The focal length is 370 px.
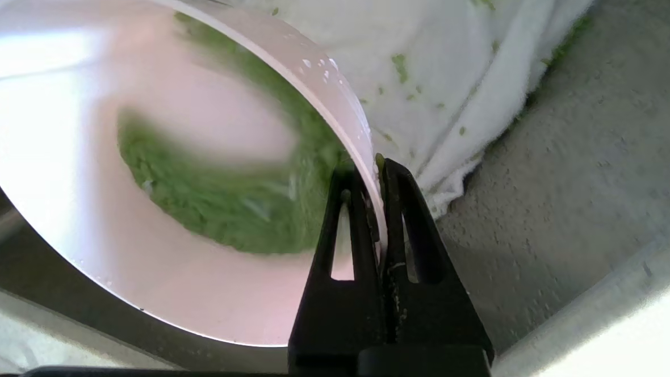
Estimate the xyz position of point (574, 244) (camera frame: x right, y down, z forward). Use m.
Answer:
(0.143, 0.033, 0.218)

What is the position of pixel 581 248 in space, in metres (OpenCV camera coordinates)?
(0.143, 0.035, 0.211)

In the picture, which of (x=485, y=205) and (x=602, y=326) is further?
(x=485, y=205)

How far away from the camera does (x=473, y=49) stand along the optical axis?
0.308 metres

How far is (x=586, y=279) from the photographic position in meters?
0.199

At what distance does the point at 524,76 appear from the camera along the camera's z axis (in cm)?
30.9

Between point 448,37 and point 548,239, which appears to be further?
point 448,37

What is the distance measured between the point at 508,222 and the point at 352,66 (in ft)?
0.620

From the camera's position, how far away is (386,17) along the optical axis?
0.311 metres

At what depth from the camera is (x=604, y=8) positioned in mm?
275

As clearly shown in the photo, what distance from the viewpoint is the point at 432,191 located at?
38.1 centimetres

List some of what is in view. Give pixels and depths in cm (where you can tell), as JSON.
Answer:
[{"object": "pale pink bowl", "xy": [86, 220]}, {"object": "stained white cloth", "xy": [427, 54], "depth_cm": 32.0}]

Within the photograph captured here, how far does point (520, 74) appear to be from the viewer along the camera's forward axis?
0.308 m

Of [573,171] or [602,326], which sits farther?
[573,171]

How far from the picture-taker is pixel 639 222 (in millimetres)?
185

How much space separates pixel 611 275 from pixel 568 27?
0.206 meters

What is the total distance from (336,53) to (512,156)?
0.590 ft

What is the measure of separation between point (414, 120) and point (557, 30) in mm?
133
